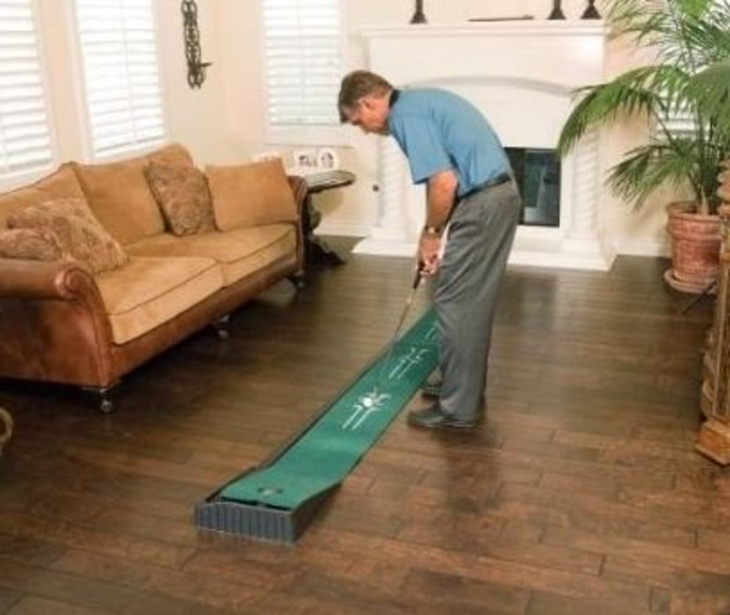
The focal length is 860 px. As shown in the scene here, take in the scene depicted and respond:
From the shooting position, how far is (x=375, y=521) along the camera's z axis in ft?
9.01

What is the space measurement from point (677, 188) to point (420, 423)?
122 inches

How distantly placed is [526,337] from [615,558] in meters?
1.92

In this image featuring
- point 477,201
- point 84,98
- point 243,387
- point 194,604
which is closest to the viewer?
point 194,604

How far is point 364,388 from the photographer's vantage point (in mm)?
3771

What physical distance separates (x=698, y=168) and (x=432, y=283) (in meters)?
1.65

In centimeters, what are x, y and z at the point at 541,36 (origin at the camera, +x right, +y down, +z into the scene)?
(111, -170, 538)

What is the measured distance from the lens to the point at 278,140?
6.56 m

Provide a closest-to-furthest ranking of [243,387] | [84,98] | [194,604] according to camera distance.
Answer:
[194,604] < [243,387] < [84,98]

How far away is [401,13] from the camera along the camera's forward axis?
19.6 ft

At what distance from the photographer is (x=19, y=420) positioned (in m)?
3.58

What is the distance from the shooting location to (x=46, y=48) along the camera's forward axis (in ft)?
15.3

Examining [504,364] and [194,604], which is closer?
[194,604]

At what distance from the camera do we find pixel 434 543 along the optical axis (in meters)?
2.62

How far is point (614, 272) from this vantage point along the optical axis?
5.47 metres

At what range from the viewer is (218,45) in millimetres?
6453

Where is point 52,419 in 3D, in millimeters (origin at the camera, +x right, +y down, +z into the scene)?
(-1305, 467, 3572)

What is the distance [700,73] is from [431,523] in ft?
8.47

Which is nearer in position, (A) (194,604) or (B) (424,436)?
(A) (194,604)

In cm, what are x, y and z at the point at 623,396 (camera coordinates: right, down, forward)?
(110, 38, 363)

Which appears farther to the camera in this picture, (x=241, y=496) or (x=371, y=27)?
(x=371, y=27)

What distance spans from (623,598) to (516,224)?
1.45m

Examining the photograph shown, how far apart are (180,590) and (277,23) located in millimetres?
4805
